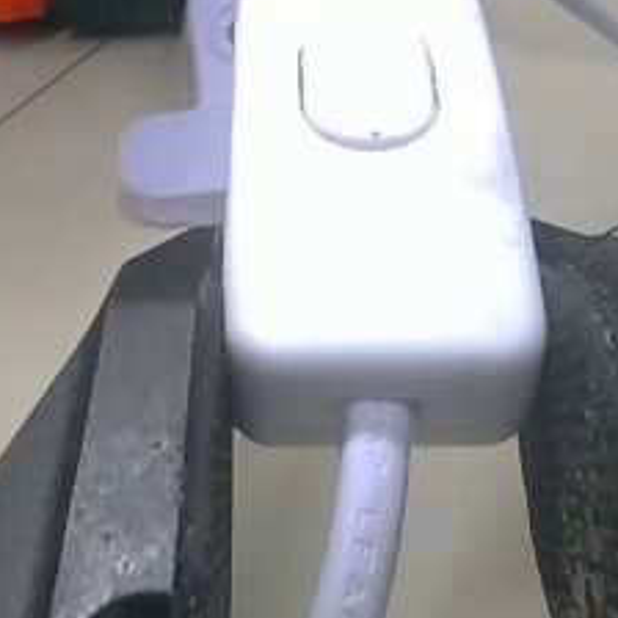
(1) Could a parallel gripper set to 1 in close around the small white switch located at <365, 78>?
Solution: Yes
(2) Depth reading at the small white switch located at <365, 78> in inches?
Solution: 3.7 in
